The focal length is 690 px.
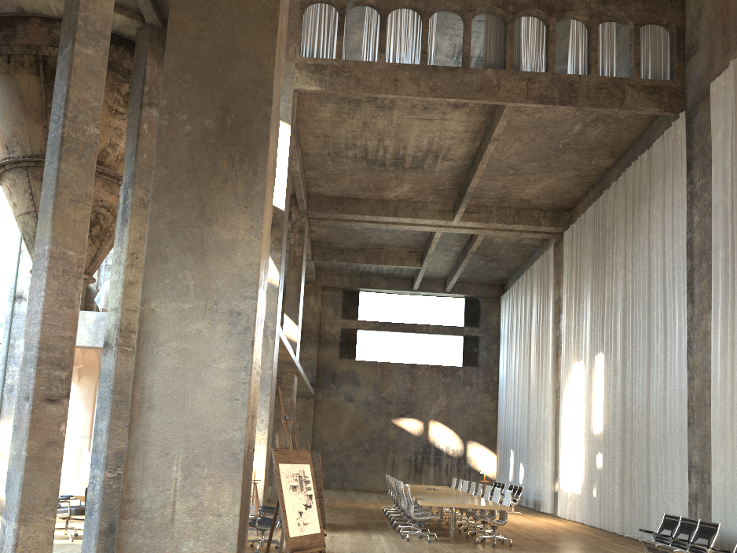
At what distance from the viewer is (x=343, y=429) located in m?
29.3

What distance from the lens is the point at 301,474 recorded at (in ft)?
21.0

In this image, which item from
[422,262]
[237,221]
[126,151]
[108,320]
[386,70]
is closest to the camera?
[237,221]

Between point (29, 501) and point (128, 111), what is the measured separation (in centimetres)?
476

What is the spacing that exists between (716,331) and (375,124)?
8960mm

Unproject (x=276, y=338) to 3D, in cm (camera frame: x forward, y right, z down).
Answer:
(1356, -181, 122)

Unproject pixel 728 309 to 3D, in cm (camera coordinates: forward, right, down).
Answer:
(1190, 614, 57)

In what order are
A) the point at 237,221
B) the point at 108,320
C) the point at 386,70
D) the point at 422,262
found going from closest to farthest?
the point at 237,221, the point at 108,320, the point at 386,70, the point at 422,262

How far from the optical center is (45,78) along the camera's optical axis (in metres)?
8.53

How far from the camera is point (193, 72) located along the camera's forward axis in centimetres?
702

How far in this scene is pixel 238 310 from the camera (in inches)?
253

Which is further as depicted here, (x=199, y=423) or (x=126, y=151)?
(x=126, y=151)

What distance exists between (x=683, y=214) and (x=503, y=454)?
15423 millimetres

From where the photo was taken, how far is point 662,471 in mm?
13444

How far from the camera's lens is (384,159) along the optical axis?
62.2 feet

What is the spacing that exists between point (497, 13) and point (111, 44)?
9237 mm

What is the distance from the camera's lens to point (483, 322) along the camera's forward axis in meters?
30.6

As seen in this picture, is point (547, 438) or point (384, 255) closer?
point (547, 438)

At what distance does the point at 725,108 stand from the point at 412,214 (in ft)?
33.7

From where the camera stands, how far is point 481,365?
30.1 m

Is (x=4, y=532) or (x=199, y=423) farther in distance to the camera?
(x=199, y=423)

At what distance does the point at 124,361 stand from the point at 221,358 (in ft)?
5.67

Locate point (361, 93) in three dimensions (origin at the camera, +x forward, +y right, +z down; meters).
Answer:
(14.63, -0.16, -3.67)
